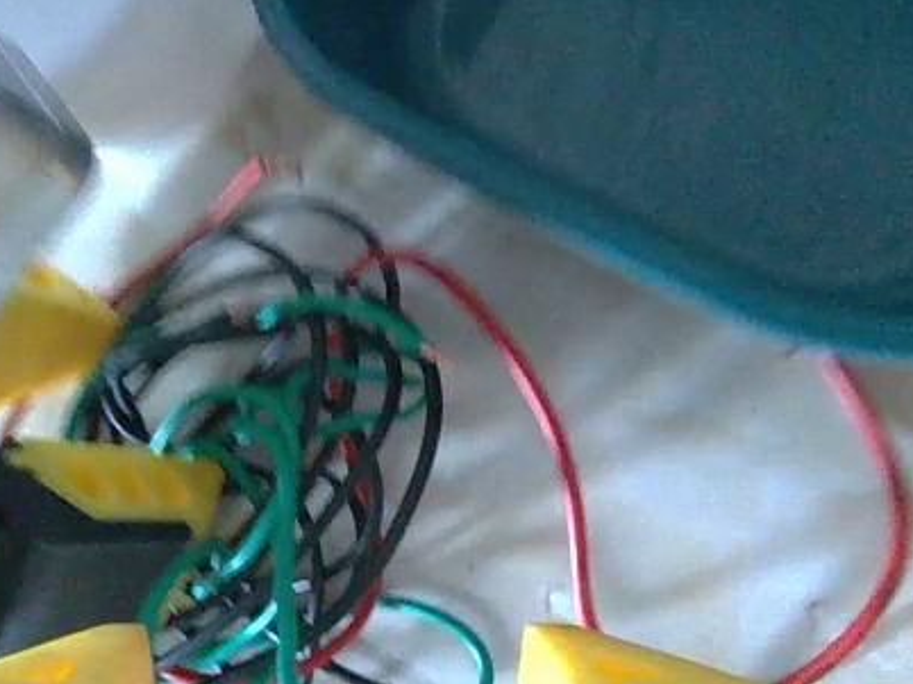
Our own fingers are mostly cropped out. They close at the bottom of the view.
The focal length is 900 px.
<question>Along the approach vector, what's the offset from the TCP to the teal bin at pixel 727,28? Tell me briefly.</question>
<answer>Around 13.1cm forward.</answer>
<question>Left or right of the claw is the teal bin at pixel 727,28? Tell me briefly.</question>
<answer>Right, that's it.</answer>
<question>In the gripper's camera frame: up or down to point at the teal bin at pixel 727,28? Tell me briefly.</question>
<answer>The gripper should go up.</answer>
